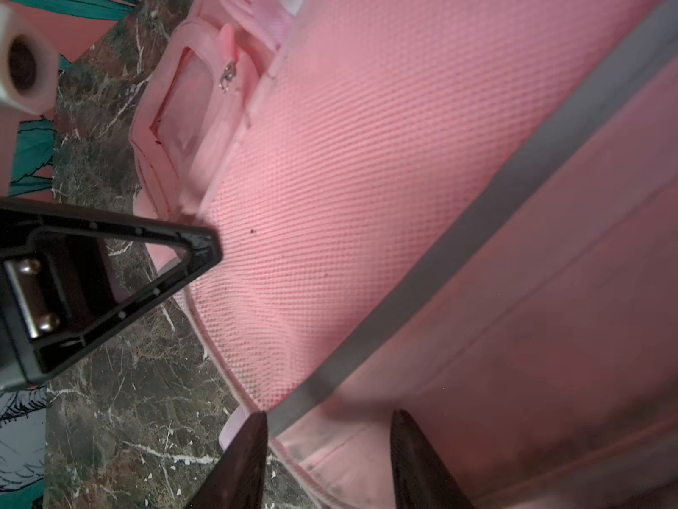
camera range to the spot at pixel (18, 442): 45.9 centimeters
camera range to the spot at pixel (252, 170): 11.9 centimeters
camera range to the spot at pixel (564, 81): 7.5 centimeters
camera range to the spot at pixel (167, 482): 29.6 centimeters
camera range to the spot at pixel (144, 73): 35.4 centimeters
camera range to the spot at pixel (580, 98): 7.4 centimeters
